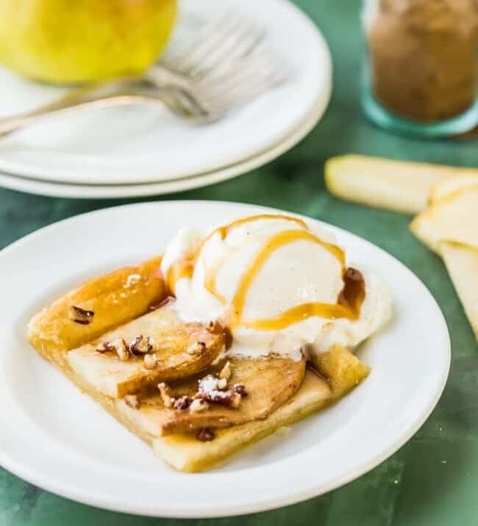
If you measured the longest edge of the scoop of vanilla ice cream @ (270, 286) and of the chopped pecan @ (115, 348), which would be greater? scoop of vanilla ice cream
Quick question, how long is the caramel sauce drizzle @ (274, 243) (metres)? 0.072
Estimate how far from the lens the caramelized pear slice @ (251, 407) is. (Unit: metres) 0.527
